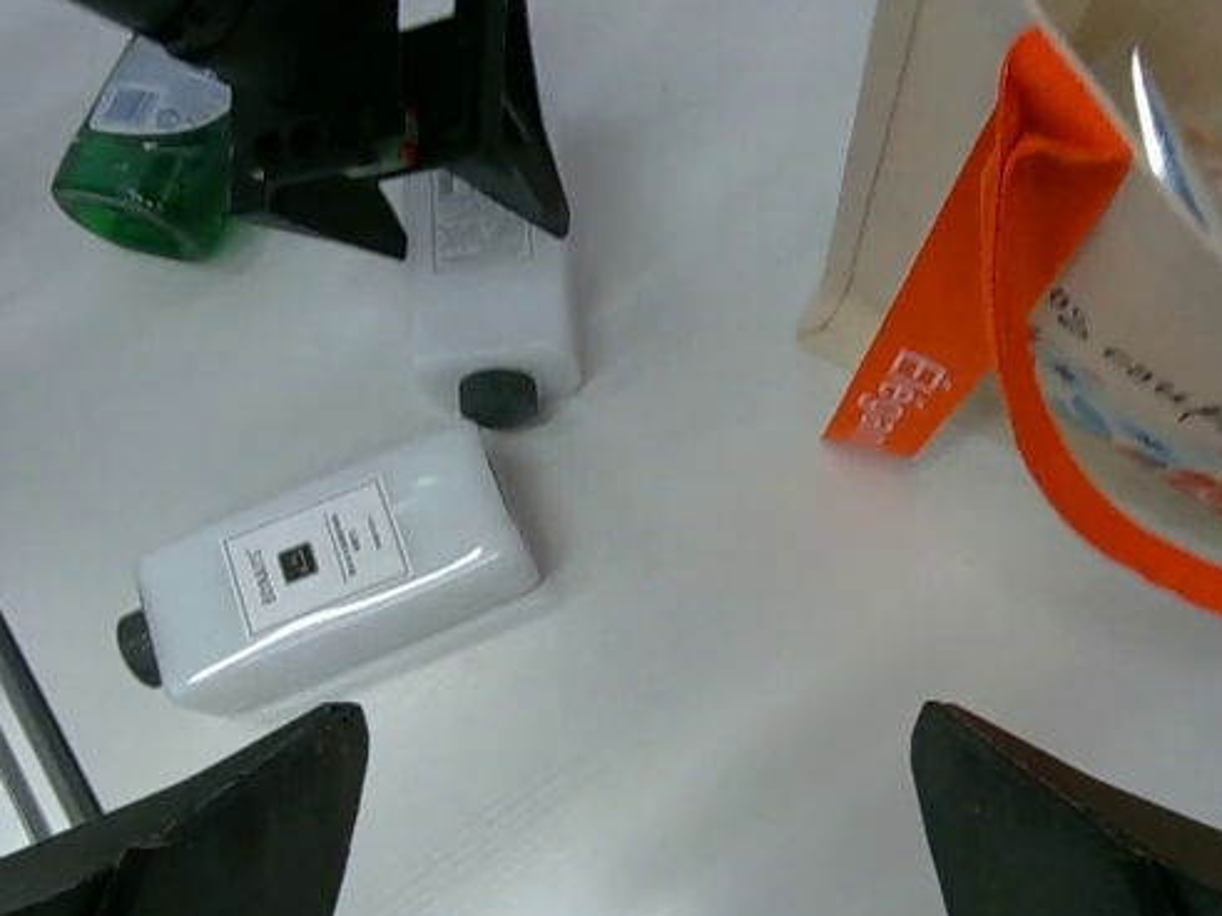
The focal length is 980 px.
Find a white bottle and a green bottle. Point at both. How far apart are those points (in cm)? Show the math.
White bottle: pixel (342, 571), depth ≈ 41.2 cm
Green bottle: pixel (143, 177), depth ≈ 47.1 cm
Difference across the image ≈ 22.7 cm
Depth difference = 47.1 − 41.2 = 5.9 cm
Straight-line distance = √(difference across the image² + depth difference²) = √(22.7² + 5.9²) = 23.5 cm
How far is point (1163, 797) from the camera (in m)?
0.403
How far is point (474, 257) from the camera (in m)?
0.447
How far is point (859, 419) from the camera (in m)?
0.406
